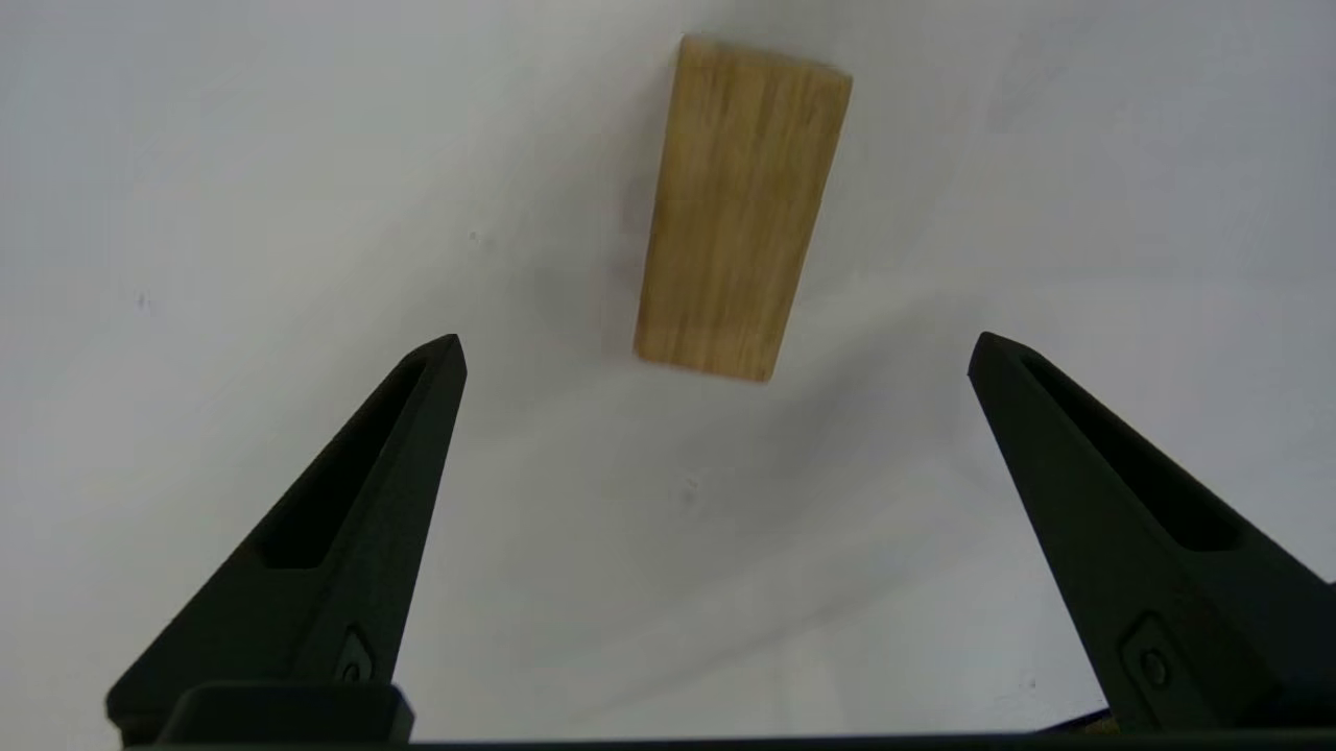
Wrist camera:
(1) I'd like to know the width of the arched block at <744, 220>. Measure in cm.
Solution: I'd say 2.9 centimetres.
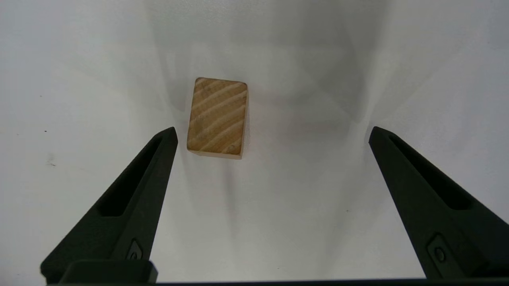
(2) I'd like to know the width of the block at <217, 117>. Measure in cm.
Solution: I'd say 2.6 centimetres.
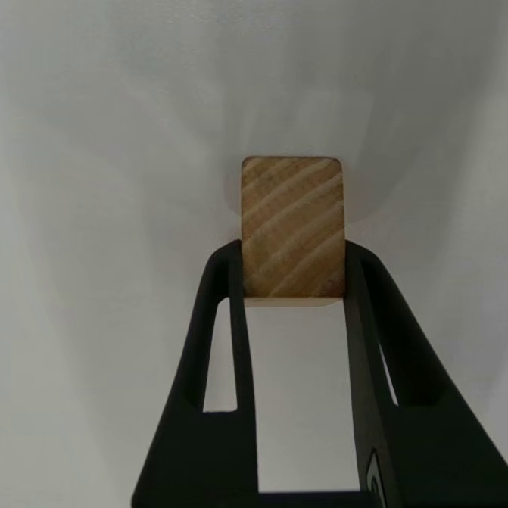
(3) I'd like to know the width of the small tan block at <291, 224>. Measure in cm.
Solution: I'd say 2.4 centimetres.
